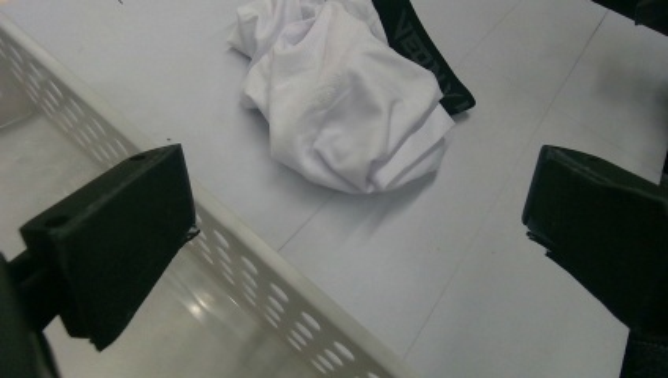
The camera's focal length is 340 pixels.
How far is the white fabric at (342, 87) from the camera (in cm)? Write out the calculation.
True size ≈ 10.2 cm
Edge pixels: (267, 118), (408, 60)
Size in pixels = √((408 - 267)² + (118 - 60)²) = 152 px
Distance = focal length × true size / size in pixels = 340 × 10.2 / 152 = 22.8 cm
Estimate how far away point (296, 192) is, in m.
0.227
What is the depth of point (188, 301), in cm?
18.0
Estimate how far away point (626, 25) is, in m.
0.425
